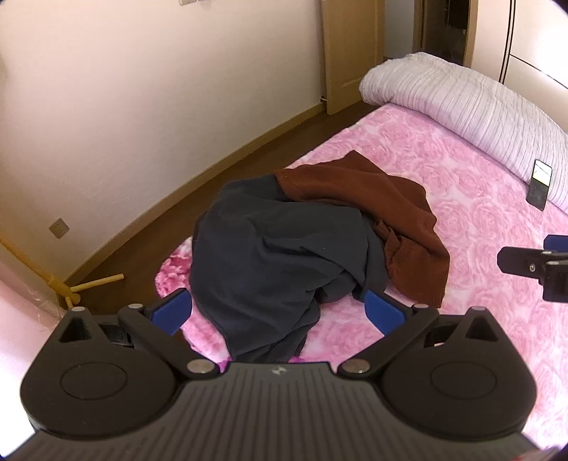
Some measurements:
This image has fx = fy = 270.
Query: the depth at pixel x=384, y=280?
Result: 45 centimeters
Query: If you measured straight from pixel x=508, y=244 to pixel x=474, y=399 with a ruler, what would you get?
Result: 71 centimeters
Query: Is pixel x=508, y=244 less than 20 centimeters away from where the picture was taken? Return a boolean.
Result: false
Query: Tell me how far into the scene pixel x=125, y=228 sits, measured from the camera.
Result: 110 centimeters
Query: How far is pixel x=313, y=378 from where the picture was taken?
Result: 6 centimeters
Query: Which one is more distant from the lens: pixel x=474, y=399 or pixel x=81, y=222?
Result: pixel x=81, y=222
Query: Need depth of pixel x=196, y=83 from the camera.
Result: 95 centimeters
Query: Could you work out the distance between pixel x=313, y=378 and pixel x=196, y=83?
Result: 116 centimeters
